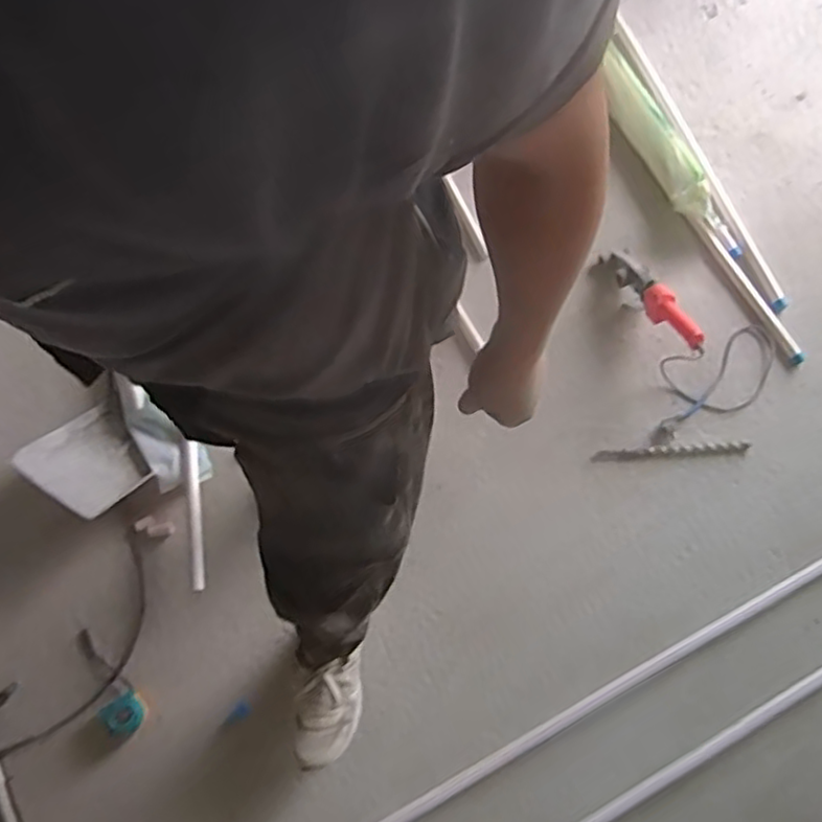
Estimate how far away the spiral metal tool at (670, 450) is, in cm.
148.8
